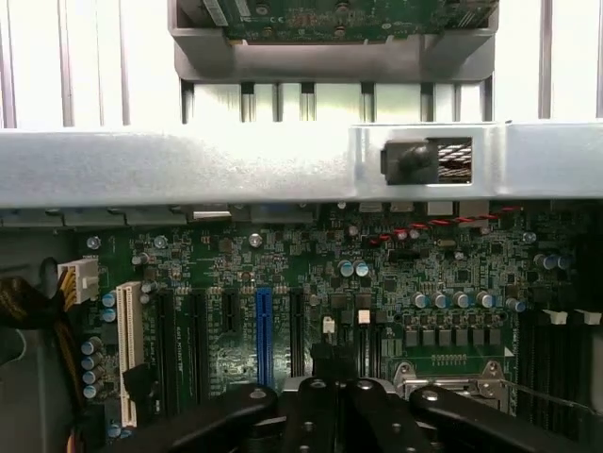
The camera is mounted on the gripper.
**closer to camera: the point at 325,191 or the point at 490,55?**
point at 325,191

**Less than 51 cm between the lens and the point at 572,286? Answer yes or no.**
Yes.

**Measure the straight-line distance from the point at 593,330 to the point at 490,55. Use centimeters. Just the number.**
18.9

**What's the range from the camera to the point at 506,386, in centimeters? Just the number.**
23.4

